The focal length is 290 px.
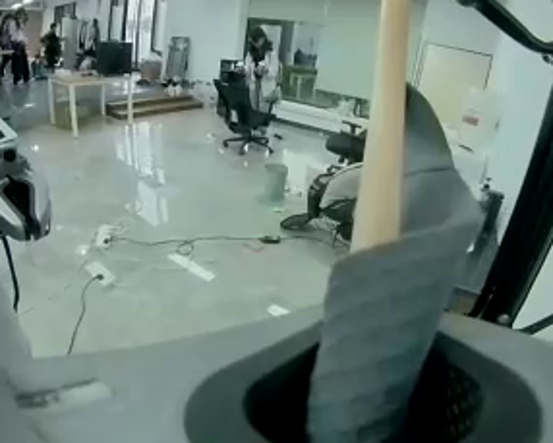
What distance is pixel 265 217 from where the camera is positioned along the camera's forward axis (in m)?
2.479

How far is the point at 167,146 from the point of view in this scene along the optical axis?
11.899 ft

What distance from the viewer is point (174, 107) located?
193.52 inches

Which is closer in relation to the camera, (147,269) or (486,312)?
(486,312)

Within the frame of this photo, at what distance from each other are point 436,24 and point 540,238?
417.6 centimetres

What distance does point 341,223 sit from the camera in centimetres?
204.9

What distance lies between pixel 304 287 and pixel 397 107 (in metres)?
1.806

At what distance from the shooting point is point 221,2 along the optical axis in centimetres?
439.4

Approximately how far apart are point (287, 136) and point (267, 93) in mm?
989

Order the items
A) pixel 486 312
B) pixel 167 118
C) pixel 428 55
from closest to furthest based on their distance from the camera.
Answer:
1. pixel 486 312
2. pixel 428 55
3. pixel 167 118

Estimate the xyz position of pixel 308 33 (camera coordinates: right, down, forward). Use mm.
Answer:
(347, -2892, 3978)

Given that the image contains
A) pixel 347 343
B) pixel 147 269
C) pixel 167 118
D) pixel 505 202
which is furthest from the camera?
pixel 167 118

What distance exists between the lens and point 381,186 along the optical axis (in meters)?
0.079

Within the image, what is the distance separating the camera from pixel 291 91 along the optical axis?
179.49 inches

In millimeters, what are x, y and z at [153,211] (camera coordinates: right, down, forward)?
(-984, -54, 2435)

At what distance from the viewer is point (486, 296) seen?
24.7cm

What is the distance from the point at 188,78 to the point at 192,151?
8.679 ft

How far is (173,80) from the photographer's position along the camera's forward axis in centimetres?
521.2

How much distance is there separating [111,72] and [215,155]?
2.077m

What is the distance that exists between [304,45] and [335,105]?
1.102 meters

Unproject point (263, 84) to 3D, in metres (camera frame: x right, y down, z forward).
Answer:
(-0.222, -1.643, 3.386)

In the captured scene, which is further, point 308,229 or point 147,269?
point 308,229
